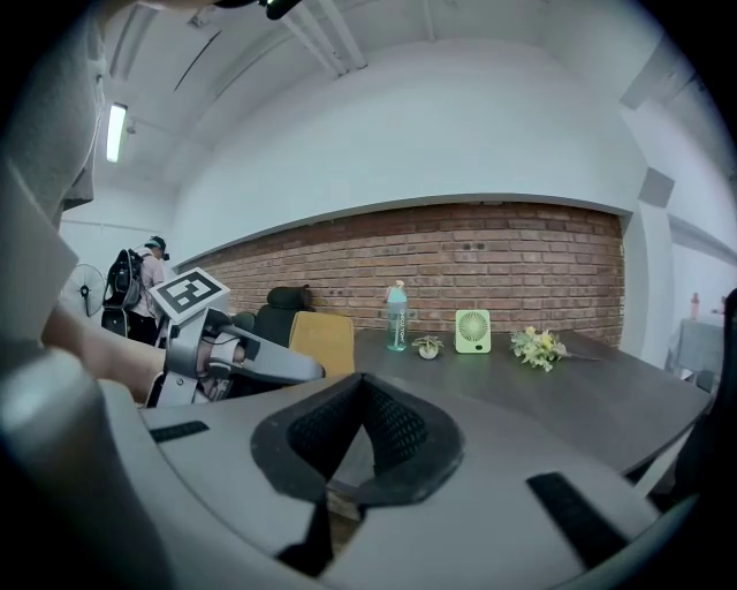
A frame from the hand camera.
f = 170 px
The depth of pixel 238,244 exceeds that of pixel 328,156 by 0.565m.
Between pixel 244,234 and the cardboard box @ 321,339, the one more in the foreground is the cardboard box @ 321,339.
Pixel 390,218 lies at roughly 0.950m from the camera.
